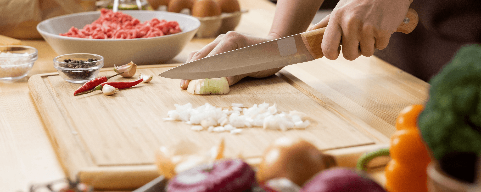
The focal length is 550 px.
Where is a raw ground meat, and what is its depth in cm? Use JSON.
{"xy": [123, 28], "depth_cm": 89.5}
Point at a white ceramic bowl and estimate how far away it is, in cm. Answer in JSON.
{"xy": [120, 46], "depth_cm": 81.1}
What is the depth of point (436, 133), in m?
0.393
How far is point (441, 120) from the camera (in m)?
0.391
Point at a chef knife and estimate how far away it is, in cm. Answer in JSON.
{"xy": [266, 54], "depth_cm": 70.5}
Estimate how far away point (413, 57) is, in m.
0.874
